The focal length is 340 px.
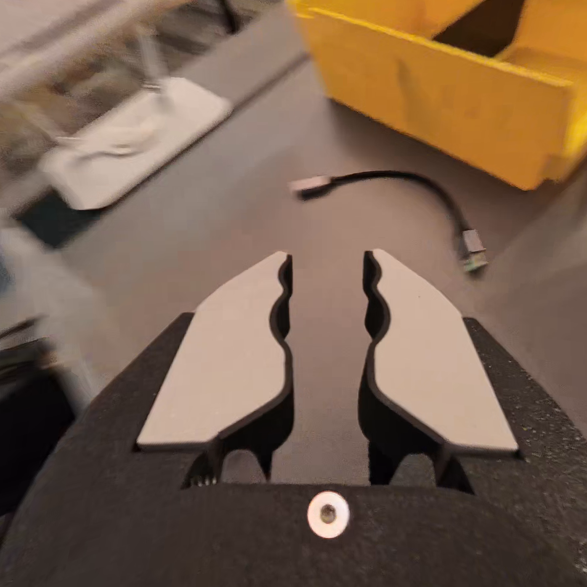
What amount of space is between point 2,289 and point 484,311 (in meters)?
0.478

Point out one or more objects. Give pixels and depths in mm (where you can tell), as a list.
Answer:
- yellow bin (444, 100): 261 mm
- grey table (584, 354): 203 mm
- short black USB cable (412, 177)

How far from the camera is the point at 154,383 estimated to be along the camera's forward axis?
0.257 feet

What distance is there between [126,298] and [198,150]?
0.661 feet

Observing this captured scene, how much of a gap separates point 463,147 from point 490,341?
0.892ft

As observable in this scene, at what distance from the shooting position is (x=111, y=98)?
216.1cm

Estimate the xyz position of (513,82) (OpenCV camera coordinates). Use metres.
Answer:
(0.147, -0.141, 0.203)

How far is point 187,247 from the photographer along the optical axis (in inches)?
13.90

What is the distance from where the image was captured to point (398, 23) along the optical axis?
15.65 inches

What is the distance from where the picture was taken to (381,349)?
81 mm

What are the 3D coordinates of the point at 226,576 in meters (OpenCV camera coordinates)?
(-0.008, 0.036, 0.047)

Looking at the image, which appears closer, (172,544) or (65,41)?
(172,544)

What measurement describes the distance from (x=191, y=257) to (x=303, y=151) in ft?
0.549

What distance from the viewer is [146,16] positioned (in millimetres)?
327

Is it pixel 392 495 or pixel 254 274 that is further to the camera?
pixel 254 274

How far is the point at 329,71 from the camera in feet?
1.173

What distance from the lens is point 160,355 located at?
85 millimetres

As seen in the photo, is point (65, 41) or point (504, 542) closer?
point (504, 542)
